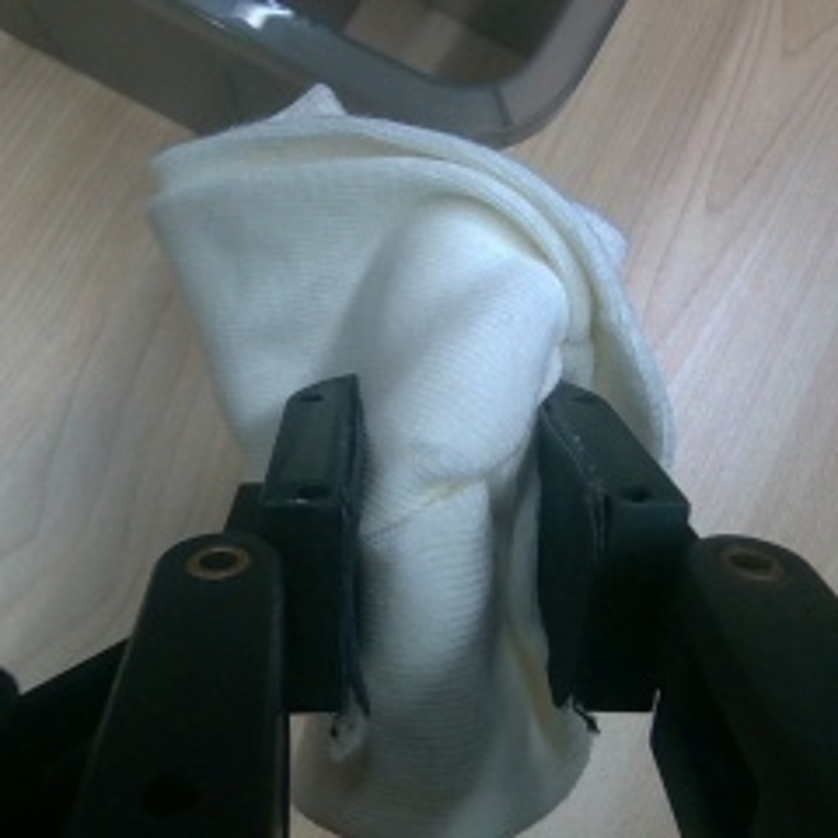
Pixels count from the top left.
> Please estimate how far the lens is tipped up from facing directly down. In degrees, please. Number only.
11
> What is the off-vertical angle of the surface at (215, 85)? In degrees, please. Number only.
5
